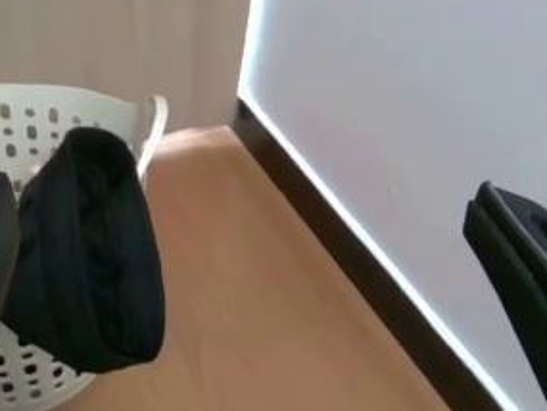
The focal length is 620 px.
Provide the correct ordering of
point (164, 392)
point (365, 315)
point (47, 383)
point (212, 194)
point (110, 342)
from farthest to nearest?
1. point (212, 194)
2. point (365, 315)
3. point (164, 392)
4. point (47, 383)
5. point (110, 342)

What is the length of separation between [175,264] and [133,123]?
33.9 centimetres

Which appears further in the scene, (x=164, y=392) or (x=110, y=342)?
(x=164, y=392)

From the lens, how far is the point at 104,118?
85.3 cm

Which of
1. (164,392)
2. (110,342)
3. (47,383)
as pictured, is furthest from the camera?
(164,392)

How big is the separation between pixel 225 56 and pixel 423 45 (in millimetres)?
490

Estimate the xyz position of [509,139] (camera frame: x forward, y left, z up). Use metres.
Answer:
(0.772, -0.272, 0.076)

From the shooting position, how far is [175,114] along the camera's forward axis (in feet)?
4.208

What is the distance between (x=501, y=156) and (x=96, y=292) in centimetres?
50.4

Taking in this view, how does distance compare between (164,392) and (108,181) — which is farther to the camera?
(164,392)

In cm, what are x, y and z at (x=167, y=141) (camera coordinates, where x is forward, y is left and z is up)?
(131.7, 22.4, 13.4)

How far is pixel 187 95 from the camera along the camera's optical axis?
127.0cm

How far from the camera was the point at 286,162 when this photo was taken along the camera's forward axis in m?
1.234

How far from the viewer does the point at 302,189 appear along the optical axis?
120.2cm

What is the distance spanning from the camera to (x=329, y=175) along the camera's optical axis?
1124 mm

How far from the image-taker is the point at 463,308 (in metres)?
0.910

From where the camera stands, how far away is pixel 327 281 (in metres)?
1.116

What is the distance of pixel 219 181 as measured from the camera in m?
1.277

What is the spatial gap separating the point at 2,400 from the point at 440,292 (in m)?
0.623

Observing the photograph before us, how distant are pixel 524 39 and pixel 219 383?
601mm

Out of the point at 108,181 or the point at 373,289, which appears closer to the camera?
the point at 108,181

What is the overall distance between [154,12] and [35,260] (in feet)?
2.146

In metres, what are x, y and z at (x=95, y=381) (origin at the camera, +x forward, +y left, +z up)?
(0.889, 0.261, -0.258)
